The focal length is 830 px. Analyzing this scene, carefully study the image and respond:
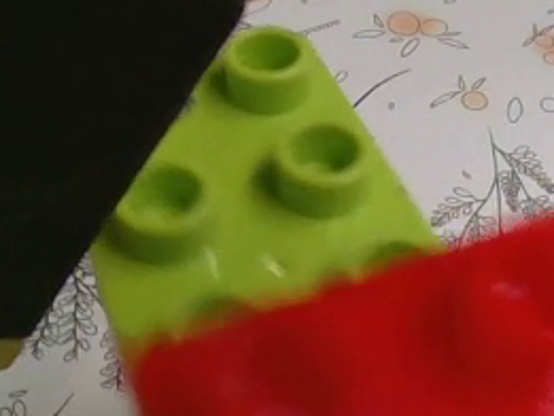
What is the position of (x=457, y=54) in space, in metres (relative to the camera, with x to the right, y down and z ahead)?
(0.058, -0.049, 0.263)

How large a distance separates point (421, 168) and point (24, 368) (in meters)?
0.115

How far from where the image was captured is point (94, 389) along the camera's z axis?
0.187m

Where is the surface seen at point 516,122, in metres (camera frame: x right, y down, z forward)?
(0.071, -0.025, 0.241)

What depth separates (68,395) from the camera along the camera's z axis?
0.611ft

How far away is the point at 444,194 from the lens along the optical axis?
0.223 m

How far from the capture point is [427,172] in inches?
9.01

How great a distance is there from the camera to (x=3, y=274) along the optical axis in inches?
2.16

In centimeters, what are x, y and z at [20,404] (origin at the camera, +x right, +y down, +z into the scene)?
(-5.6, 4.3, 18.5)

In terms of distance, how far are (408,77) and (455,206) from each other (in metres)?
0.054

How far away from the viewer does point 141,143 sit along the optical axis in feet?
0.158

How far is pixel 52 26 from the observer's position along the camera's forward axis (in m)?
0.042

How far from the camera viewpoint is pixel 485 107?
245mm

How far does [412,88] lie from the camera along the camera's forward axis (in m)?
0.252
